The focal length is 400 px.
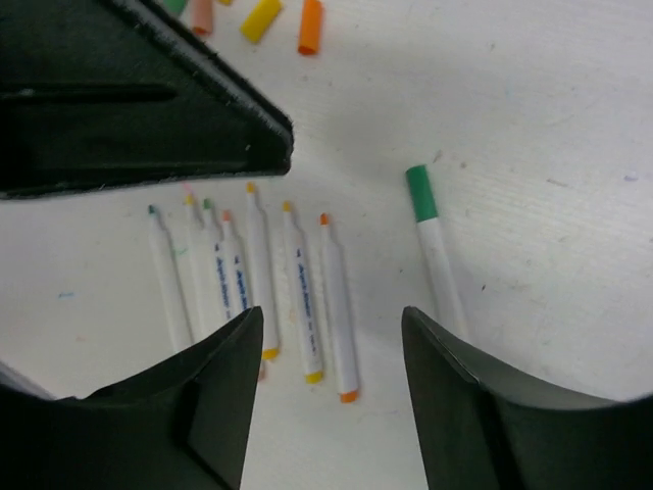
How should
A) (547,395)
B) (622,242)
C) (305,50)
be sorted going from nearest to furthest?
(547,395), (622,242), (305,50)

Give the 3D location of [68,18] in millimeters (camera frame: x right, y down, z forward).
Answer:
(-62, -54, 92)

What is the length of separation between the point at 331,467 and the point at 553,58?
26.5 cm

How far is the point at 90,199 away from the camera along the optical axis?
11.98 inches

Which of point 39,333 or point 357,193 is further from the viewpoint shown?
point 39,333

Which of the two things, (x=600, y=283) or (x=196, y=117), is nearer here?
(x=196, y=117)

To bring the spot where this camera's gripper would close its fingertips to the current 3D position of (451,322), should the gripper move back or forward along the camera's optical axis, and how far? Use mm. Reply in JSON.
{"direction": "forward", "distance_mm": 75}

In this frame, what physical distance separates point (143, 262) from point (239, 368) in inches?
8.37

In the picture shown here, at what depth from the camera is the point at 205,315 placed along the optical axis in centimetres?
26.8

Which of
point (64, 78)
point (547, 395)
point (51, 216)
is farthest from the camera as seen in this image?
point (51, 216)

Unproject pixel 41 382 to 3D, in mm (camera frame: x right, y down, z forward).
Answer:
(-238, 106, 322)

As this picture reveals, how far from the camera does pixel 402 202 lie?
23.2 centimetres

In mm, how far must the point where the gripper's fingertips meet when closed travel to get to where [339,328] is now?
98

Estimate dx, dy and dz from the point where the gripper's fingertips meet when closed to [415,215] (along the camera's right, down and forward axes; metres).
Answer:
(0.048, -0.038, 0.080)

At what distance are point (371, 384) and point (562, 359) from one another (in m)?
0.104

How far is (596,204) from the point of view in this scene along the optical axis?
0.203 m

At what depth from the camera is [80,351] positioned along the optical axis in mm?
309

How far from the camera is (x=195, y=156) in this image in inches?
4.37

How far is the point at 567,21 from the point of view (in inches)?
8.09

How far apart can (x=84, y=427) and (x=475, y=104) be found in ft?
0.747

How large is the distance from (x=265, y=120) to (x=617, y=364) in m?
0.207

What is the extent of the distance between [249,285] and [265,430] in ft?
0.312

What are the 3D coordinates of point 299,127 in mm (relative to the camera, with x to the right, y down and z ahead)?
(-22, -78, 251)

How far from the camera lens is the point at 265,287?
0.257m

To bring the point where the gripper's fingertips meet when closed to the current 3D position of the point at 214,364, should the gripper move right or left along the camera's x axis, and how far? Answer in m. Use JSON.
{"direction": "left", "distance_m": 0.026}

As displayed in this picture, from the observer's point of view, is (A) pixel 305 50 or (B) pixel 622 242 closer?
(B) pixel 622 242

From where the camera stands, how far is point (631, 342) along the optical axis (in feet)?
0.651
